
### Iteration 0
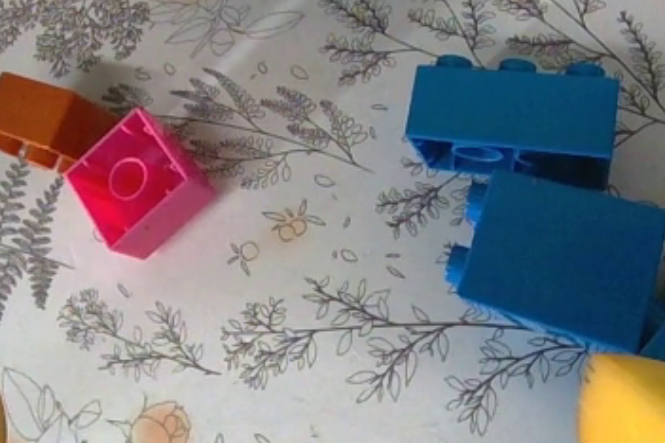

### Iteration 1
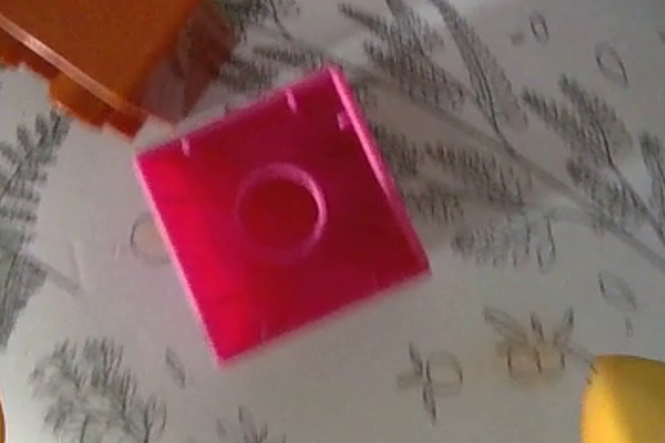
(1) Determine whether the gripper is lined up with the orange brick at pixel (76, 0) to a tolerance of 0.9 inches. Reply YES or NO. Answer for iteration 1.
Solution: NO.
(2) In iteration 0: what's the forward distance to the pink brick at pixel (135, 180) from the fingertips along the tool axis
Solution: About 4.8 inches along the axis.
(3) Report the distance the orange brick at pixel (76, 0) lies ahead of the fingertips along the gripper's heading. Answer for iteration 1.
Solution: 1.1 inches or so.
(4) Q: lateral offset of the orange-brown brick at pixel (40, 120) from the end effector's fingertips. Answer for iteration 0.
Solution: That's 2.9 inches left.
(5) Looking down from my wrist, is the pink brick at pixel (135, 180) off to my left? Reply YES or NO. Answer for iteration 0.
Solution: YES.
